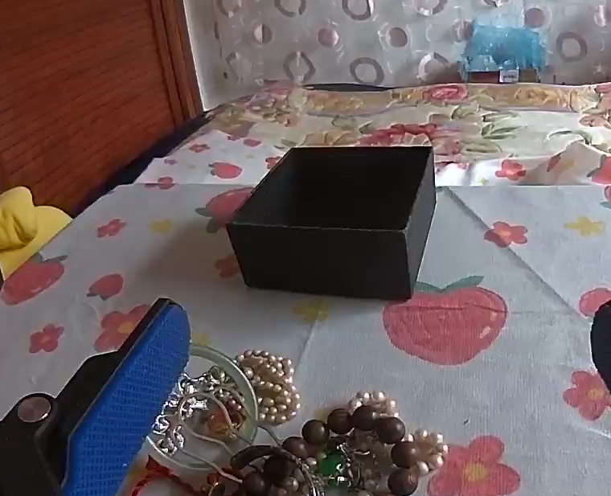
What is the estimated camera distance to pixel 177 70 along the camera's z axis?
1.46 m

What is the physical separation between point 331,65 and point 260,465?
87.19 inches

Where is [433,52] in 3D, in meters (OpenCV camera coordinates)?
(0.562, -0.868, 2.035)

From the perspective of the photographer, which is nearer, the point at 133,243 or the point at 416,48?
the point at 133,243

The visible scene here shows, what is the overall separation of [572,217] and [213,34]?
2304mm

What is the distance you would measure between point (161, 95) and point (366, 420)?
1.37 m

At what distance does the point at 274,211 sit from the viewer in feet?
1.35

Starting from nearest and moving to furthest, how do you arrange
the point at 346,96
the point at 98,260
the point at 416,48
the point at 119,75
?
1. the point at 98,260
2. the point at 119,75
3. the point at 346,96
4. the point at 416,48

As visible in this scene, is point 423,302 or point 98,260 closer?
point 423,302

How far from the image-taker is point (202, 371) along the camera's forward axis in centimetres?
31.2

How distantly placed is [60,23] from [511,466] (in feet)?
3.97

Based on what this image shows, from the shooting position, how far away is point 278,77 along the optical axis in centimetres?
233.2

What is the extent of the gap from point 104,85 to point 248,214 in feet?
3.33

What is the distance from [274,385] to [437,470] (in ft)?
0.35

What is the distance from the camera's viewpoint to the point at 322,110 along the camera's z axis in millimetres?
1465

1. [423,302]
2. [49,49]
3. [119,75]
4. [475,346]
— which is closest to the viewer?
[475,346]

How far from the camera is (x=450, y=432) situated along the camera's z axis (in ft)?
0.78

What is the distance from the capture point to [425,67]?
2.08 metres

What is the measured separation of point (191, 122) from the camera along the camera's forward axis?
4.801 feet

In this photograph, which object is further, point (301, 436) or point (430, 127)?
point (430, 127)

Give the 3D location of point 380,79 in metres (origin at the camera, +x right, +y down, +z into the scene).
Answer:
(0.339, -0.775, 2.181)

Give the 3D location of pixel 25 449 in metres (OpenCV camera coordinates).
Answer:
(-0.045, 0.033, 0.064)

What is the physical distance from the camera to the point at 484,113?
126.5 cm
